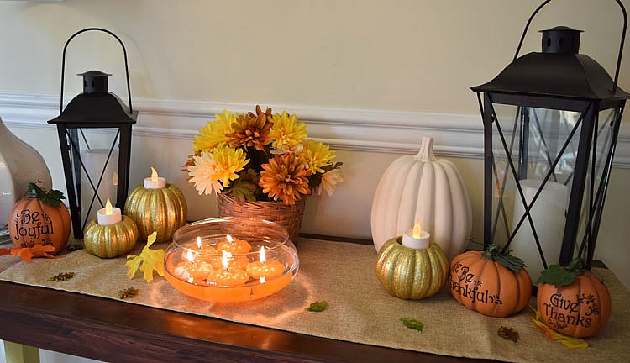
### Measure the width of the black metal lantern seen at (x=88, y=144) from the image. Give it in m.
0.12

### Would a ruler show the white ceramic pumpkin seen at (x=422, y=201) as wider than 0.3 metres? True or false?
false

### What would you say the width of the flameless candle seen at (x=542, y=223) is? Give it in m.
0.08

### Longest side of the black metal lantern seen at (x=88, y=144) — how long? Give it in m.
0.36

### From the image, estimate how long the flameless candle seen at (x=542, y=223) really is. Give it in m.
0.15

### How much does the wicker basket planter measure along its longest side? Give it in m.
0.14

### Please tell me how long the clear glass bowl is. Give it in m.
0.20

